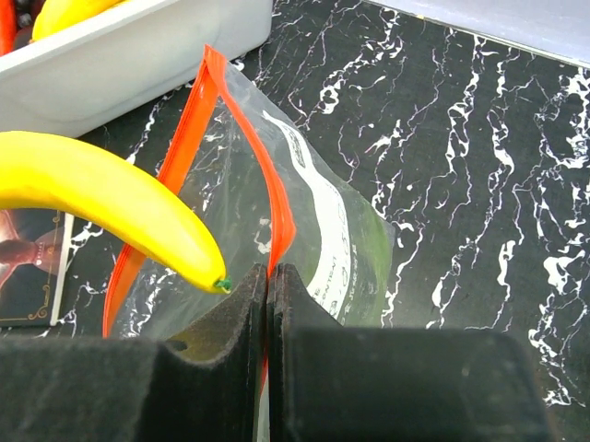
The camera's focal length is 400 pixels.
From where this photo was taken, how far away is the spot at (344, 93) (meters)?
Estimated at 0.499 m.

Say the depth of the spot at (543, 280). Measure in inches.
Somewhere near 16.2 in.

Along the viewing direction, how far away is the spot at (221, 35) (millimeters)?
I'd say 455 mm.

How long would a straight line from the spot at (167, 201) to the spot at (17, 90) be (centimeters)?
It comes to 29.2 cm.

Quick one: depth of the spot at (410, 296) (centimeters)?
About 40.4 cm from the camera.

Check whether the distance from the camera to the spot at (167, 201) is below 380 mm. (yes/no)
Yes

